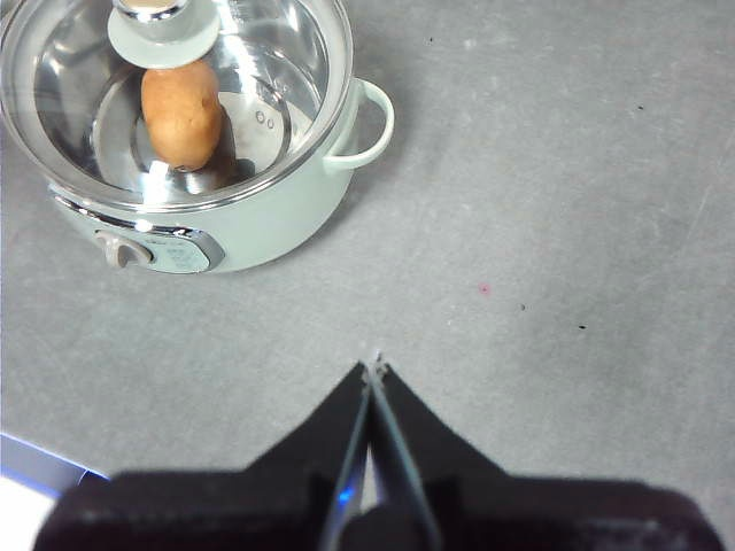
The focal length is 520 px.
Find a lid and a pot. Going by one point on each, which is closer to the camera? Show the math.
Lid: at (271, 52), depth ≈ 44.8 cm
Pot: at (271, 218), depth ≈ 37.0 cm
Compare the depths: 37.0 < 44.8
Closer: pot
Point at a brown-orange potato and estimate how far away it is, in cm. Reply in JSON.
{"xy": [182, 111], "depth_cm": 38.2}
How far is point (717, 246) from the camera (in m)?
0.487
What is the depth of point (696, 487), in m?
0.421
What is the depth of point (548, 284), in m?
0.468
